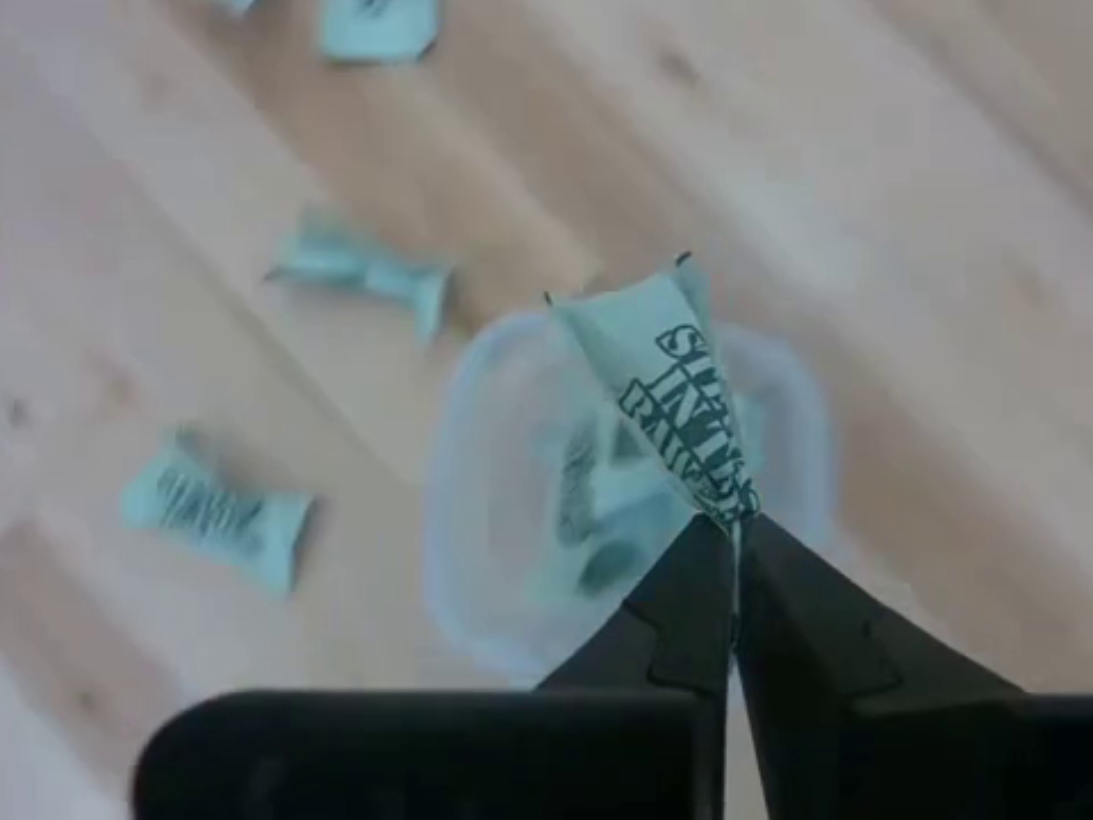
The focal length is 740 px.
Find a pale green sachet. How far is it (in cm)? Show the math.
Location: (237, 525)
Edge pixels: (145, 472), (298, 542)
Apparent size = √((298 − 145)² + (542 − 472)²) = 168 px
Physical size ≈ 5.2 cm
Distance from the camera = focal length × physical size / apparent size = 740 × 5.2 / 168 = 22.9 cm
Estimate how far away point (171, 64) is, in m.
0.234
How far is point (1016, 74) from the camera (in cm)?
21.3
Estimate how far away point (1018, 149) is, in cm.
21.2
